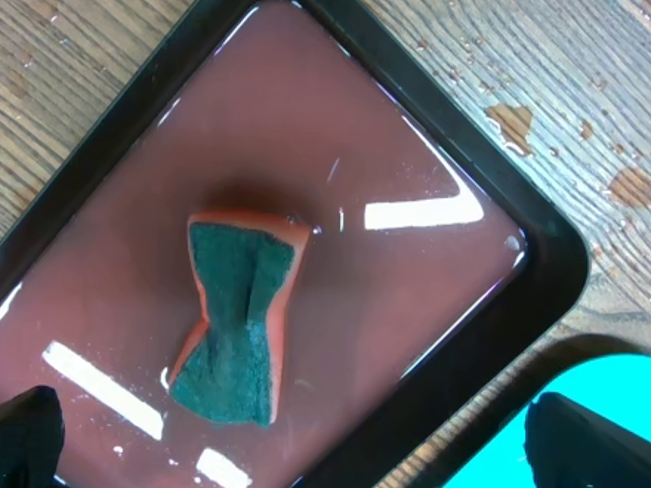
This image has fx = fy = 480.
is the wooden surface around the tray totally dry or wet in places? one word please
wet
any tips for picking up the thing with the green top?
grip gently at its narrow middle
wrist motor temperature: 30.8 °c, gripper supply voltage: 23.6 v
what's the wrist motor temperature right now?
30.8 °c
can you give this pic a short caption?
a scrubber sitting in a dark-rimmed tray
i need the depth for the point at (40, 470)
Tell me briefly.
Somewhere near 85 mm.
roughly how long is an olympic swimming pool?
an olympic swimming pool is 50 metres long.
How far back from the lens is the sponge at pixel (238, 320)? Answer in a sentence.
I'd estimate 205 mm.
